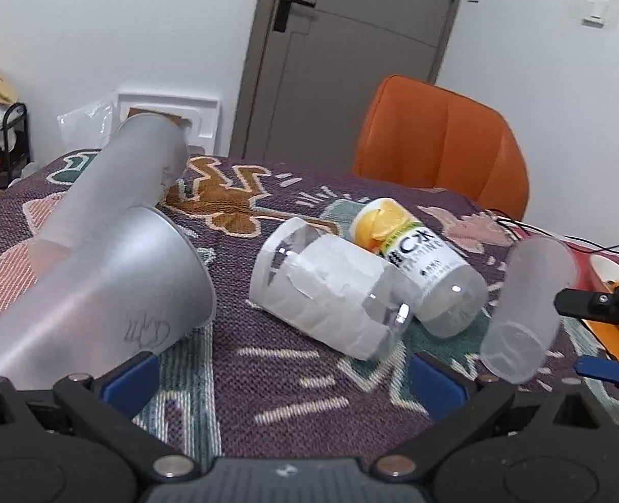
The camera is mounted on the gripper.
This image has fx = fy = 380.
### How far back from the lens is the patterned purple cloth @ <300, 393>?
Around 22.1 centimetres.

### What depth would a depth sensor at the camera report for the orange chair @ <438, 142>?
It's about 79.8 centimetres away.

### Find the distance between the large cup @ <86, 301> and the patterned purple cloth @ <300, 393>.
Somewhere around 13.5 centimetres.

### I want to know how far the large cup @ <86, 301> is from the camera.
Approximately 15.3 centimetres.

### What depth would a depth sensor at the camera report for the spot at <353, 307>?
Looks like 22.4 centimetres.

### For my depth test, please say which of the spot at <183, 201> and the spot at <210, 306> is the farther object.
The spot at <183, 201> is the farther one.

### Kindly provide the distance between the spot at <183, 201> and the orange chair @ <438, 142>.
About 63.1 centimetres apart.

